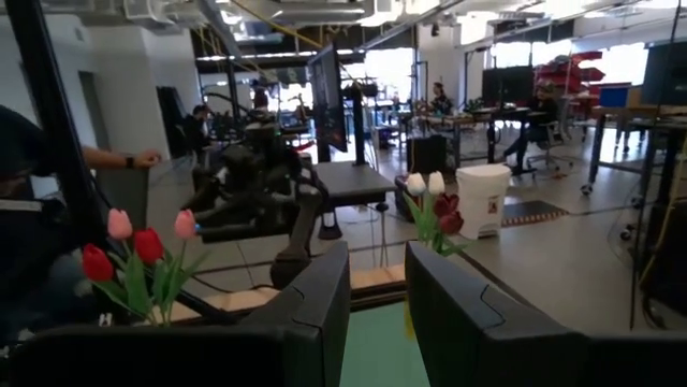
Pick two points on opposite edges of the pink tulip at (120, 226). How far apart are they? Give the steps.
Actual size ≈ 4.5 cm
Edge pixels: (120, 211), (120, 239)
Apparent size = 239 − 211 = 28 px
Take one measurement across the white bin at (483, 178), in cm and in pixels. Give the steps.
Actual size ≈ 63.3 cm
Edge pixels: (483, 165), (488, 234)
Apparent size = √((488 − 483)² + (234 − 165)²) = 69 px
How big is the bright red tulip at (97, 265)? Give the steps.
Actual size ≈ 4.4 cm
Edge pixels: (97, 247), (97, 281)
Apparent size = 281 − 247 = 34 px
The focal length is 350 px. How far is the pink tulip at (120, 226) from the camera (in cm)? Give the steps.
Depth = focal length × actual size / apparent size = 350 × 4.5 / 28 = 56.2 cm
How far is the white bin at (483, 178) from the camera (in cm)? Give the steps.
Depth = focal length × actual size / apparent size = 350 × 63.3 / 69 = 321.1 cm
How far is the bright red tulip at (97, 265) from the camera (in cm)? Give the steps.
Depth = focal length × actual size / apparent size = 350 × 4.4 / 34 = 45.3 cm
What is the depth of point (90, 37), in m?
5.187
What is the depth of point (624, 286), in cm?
230.2
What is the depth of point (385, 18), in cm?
557.1
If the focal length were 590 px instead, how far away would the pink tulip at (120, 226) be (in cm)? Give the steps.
Depth = focal length × actual size / apparent size = 590 × 4.5 / 28 = 94.8 cm
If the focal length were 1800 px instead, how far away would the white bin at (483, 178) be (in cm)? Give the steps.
Depth = focal length × actual size / apparent size = 1800 × 63.3 / 69 = 1651.3 cm
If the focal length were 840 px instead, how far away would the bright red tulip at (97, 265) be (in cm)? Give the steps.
Depth = focal length × actual size / apparent size = 840 × 4.4 / 34 = 108.7 cm
